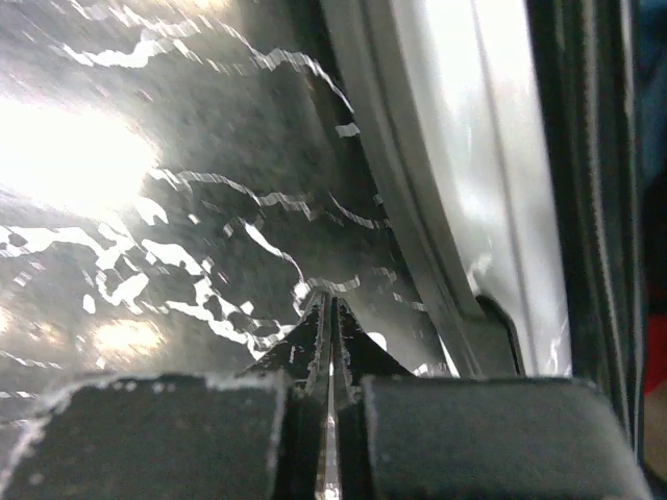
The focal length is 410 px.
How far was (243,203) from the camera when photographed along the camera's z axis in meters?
0.168

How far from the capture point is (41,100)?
0.135 metres

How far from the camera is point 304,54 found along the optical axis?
15.8 centimetres

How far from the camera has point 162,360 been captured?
0.583ft

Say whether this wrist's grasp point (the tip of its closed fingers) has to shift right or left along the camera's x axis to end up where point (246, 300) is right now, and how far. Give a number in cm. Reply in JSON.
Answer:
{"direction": "left", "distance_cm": 3.9}

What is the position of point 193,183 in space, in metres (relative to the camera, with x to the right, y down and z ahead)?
(-0.056, -0.028, 0.159)

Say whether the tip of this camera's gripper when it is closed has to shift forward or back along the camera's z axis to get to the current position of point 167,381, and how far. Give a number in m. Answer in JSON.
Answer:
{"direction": "back", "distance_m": 0.115}

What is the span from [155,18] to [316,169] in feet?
0.256

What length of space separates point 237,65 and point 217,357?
0.124 metres

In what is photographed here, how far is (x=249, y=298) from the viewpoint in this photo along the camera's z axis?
0.597ft

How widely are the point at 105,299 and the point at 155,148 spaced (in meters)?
0.064

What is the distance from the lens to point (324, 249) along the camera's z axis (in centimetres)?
18.6

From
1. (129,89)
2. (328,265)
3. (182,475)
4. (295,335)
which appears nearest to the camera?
(182,475)

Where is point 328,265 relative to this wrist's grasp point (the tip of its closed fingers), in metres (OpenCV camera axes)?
(-0.002, -0.014, 0.040)

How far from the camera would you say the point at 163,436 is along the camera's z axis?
31 mm

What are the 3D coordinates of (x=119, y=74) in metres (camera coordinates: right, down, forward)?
(-0.076, -0.062, 0.140)

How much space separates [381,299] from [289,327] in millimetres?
48

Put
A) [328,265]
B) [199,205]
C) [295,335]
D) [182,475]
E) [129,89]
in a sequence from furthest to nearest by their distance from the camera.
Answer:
[328,265] → [199,205] → [129,89] → [295,335] → [182,475]

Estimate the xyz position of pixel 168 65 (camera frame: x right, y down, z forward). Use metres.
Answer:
(-0.060, -0.067, 0.144)

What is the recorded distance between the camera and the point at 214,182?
16.2 cm

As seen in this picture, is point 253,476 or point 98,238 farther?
point 98,238

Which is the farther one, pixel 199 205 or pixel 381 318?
pixel 381 318

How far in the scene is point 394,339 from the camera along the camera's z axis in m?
0.216

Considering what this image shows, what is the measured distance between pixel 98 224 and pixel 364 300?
119 millimetres

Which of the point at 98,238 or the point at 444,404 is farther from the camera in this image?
the point at 98,238

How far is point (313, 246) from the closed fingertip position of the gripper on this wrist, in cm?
4.3

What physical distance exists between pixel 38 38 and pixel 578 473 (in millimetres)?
175
